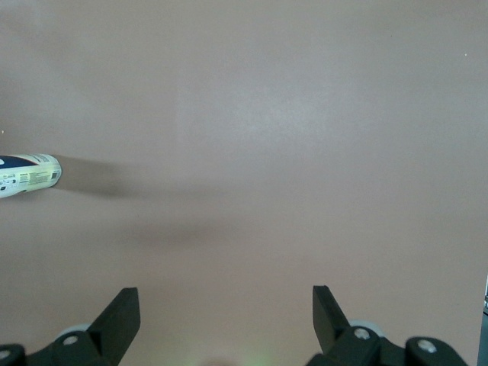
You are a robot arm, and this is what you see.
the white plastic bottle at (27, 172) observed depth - 52.7 cm.
